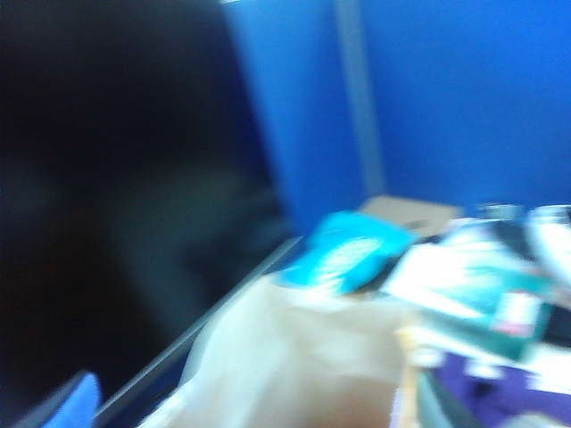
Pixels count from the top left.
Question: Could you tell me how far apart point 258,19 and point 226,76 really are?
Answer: 21.5 centimetres

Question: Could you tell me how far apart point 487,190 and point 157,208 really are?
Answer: 55.8 centimetres

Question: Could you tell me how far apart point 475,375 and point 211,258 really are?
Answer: 28.7 centimetres

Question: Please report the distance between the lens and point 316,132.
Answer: 67.7 centimetres

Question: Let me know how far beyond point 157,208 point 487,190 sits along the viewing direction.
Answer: 34.0 centimetres

